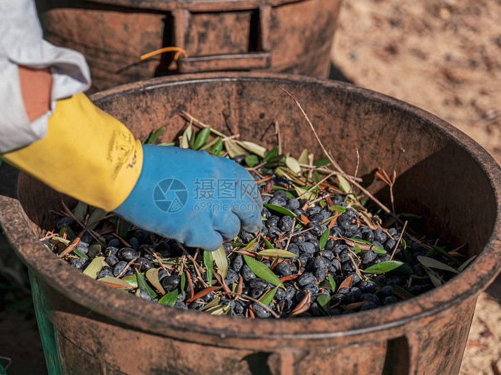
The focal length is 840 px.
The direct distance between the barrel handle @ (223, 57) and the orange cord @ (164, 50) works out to 0.1 meters.
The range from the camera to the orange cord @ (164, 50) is 1.3 meters.
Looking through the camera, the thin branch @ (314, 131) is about 1.1 meters away.
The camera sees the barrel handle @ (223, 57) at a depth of 1.3 meters.
